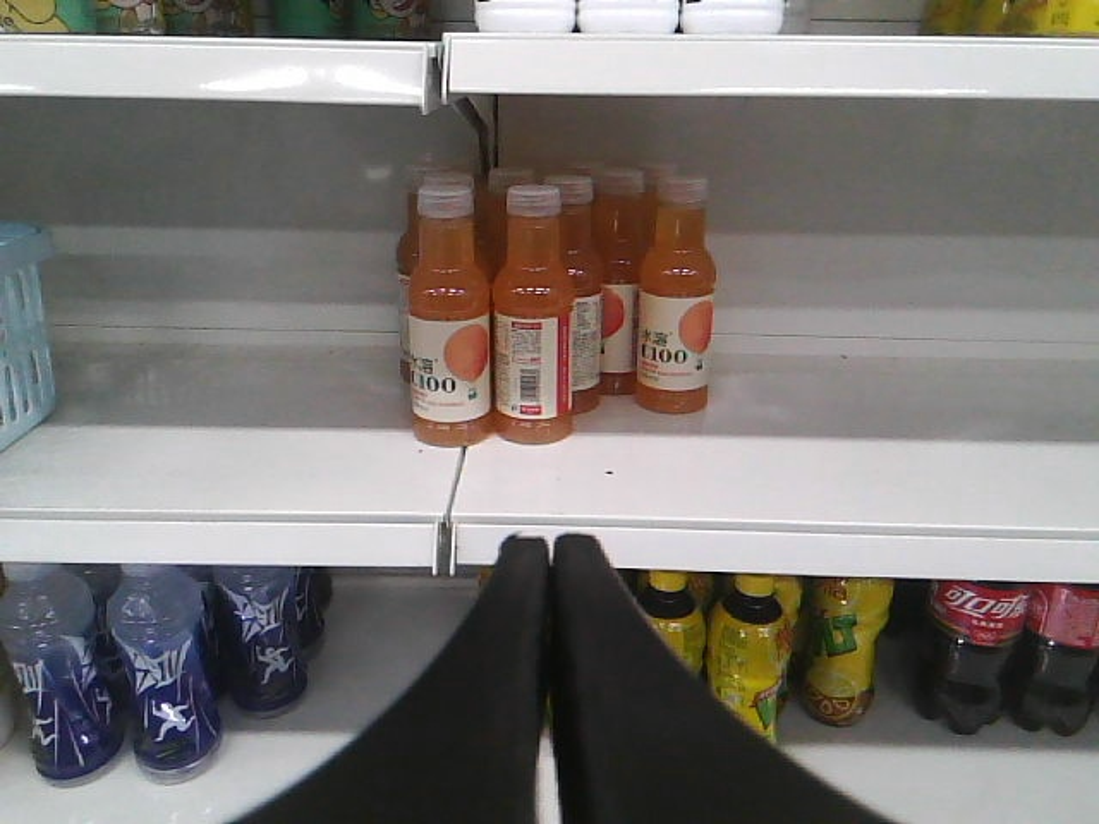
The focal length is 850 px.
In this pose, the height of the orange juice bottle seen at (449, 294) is 191 millimeters.
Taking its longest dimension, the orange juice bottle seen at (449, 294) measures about 199 millimeters.
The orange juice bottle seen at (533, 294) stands 190 millimeters high.
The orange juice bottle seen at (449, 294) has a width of 59 millimeters.
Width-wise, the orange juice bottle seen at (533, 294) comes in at 57 millimeters.
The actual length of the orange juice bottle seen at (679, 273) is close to 196 millimeters.
